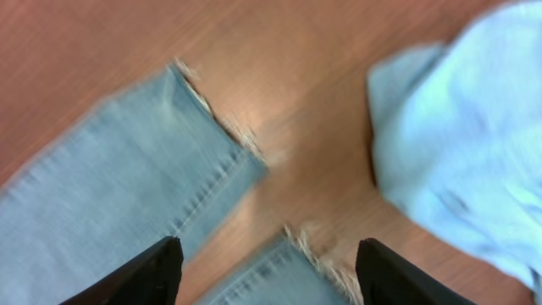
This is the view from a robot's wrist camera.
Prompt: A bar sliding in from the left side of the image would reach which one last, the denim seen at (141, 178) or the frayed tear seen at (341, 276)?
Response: the frayed tear

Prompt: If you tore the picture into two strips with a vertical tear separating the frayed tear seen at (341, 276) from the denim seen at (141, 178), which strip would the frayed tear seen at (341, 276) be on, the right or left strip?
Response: right

